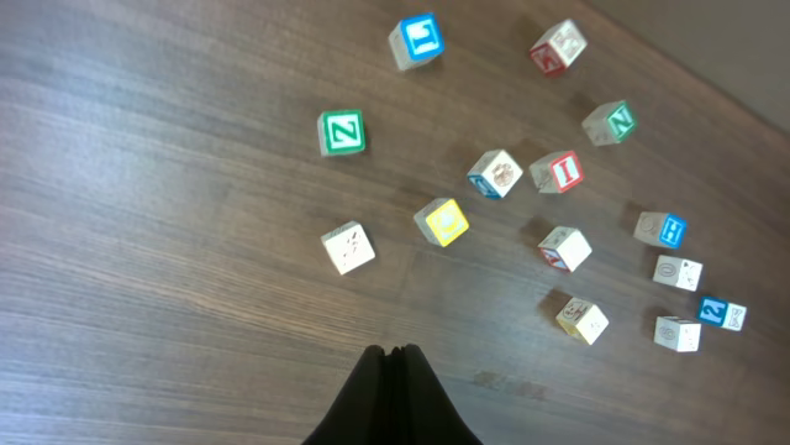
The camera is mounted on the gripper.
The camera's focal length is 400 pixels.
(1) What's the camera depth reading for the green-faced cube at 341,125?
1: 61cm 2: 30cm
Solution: 2
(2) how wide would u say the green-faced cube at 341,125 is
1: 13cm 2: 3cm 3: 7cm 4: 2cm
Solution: 2
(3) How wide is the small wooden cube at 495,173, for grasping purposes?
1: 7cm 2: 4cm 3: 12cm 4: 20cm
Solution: 2
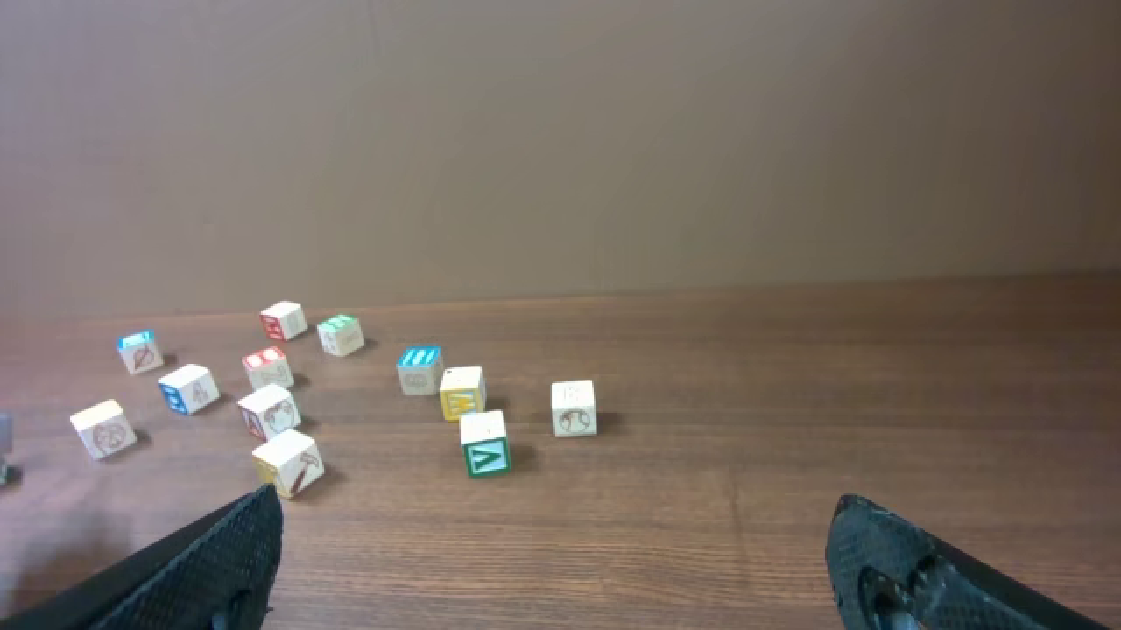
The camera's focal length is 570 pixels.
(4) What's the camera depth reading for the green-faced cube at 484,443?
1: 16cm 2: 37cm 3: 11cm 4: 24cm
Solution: 2
